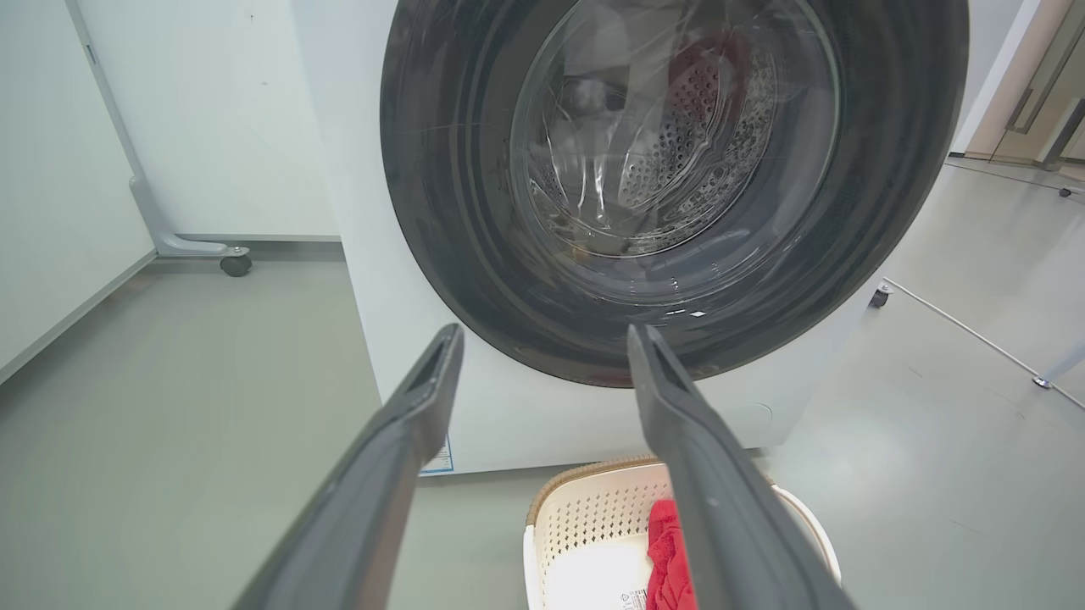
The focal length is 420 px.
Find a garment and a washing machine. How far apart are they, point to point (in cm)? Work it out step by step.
Garment: pixel (668, 583), depth ≈ 45.5 cm
Washing machine: pixel (615, 162), depth ≈ 41.6 cm
Difference in the image plane ≈ 45.7 cm
Depth difference = 45.5 - 41.6 = 3.9 cm
Total distance = √(difference in the image plane² + depth difference²) = √(45.7² + 3.9²) = 45.9 cm
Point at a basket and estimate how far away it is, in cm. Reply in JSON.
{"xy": [586, 532], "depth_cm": 54.4}
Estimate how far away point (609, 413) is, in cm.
58.1
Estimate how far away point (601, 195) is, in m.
0.435
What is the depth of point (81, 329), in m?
0.727
